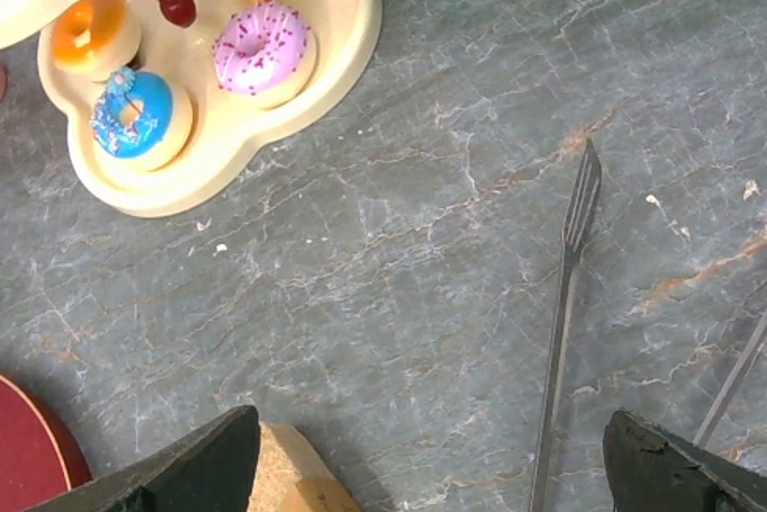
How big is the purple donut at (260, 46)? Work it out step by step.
True size ≈ 6.4 cm
Edge pixels: (217, 69), (305, 25)
Size in pixels = √((305 − 217)² + (69 − 25)²) = 98 px
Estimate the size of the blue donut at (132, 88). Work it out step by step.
True size ≈ 6.2 cm
Edge pixels: (110, 154), (155, 74)
Size in pixels = √((155 − 110)² + (154 − 74)²) = 92 px
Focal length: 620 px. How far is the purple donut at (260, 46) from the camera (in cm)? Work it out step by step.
Distance from the camera = focal length × true size / size in pixels = 620 × 6.4 / 98 = 40.5 cm
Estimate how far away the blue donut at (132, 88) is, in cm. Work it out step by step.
Distance from the camera = focal length × true size / size in pixels = 620 × 6.2 / 92 = 41.8 cm
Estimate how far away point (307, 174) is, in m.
0.395
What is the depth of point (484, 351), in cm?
33.6
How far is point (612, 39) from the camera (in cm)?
35.4
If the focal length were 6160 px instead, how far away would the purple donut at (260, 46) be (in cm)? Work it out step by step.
Distance from the camera = focal length × true size / size in pixels = 6160 × 6.4 / 98 = 402.3 cm
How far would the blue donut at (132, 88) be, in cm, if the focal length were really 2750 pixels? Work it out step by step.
Distance from the camera = focal length × true size / size in pixels = 2750 × 6.2 / 92 = 185.3 cm
